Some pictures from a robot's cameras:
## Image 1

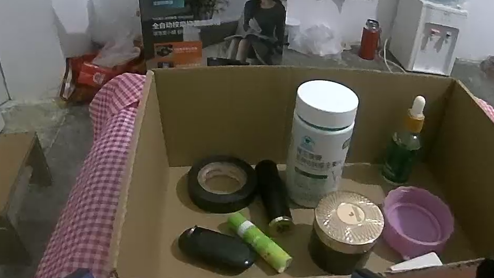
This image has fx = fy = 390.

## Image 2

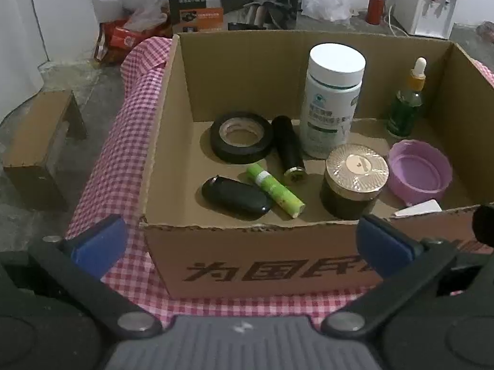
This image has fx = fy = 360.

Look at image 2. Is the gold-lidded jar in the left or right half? Right.
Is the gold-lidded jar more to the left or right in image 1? Right.
